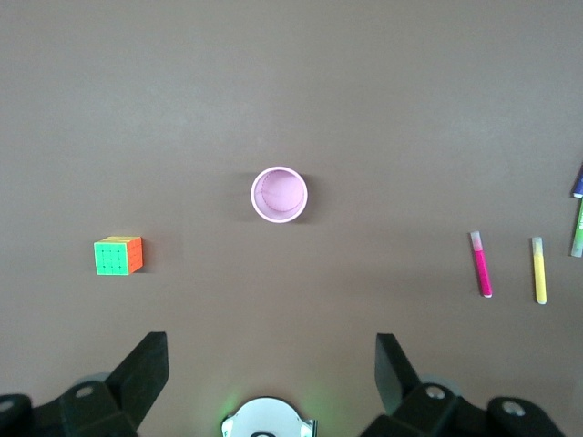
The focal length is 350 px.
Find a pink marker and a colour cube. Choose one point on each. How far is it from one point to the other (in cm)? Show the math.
Pink marker: pixel (476, 241), depth: about 65.8 cm
Colour cube: pixel (118, 254), depth: about 62.5 cm
Difference across the image: about 65.5 cm
Depth difference = 65.8 - 62.5 = 3.3 cm
Straight-line distance = sqrt(difference across the image^2 + depth difference^2) = sqrt(65.5^2 + 3.3^2) = 65.6 cm
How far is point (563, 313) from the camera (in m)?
0.68
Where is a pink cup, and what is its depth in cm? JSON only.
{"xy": [278, 190], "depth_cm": 64.9}
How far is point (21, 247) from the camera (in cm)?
68.7
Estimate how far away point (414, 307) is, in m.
0.69
